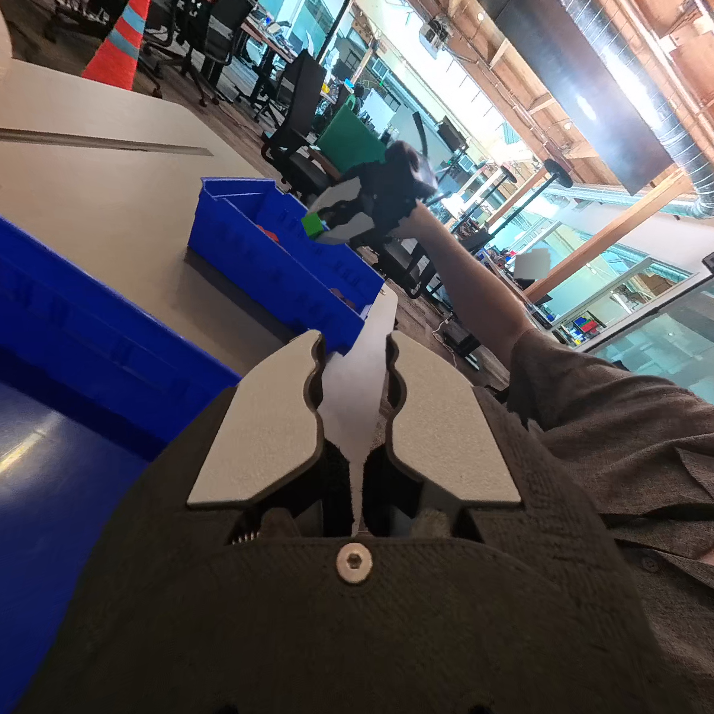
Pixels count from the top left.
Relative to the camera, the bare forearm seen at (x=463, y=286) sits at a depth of 0.51 m.
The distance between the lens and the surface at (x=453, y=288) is 0.52 m.
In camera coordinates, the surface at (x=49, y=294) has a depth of 0.20 m.
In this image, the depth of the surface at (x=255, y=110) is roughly 4.31 m.
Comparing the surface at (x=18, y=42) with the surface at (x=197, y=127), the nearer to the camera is the surface at (x=197, y=127).
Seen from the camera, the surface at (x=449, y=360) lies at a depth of 3.09 m.
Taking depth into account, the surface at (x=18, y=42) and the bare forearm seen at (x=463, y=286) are 2.93 m apart.
